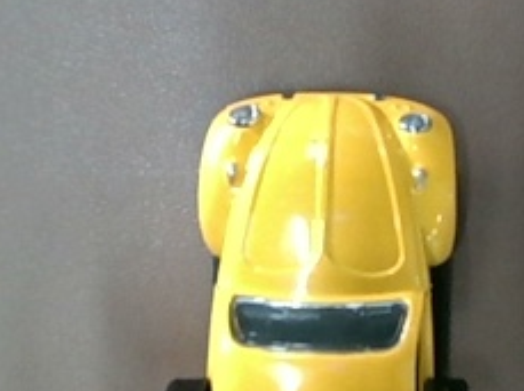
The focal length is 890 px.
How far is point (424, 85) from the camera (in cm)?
17.3
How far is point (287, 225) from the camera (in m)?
0.15
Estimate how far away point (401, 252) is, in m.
0.15
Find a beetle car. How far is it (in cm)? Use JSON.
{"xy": [326, 195], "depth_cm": 15.0}
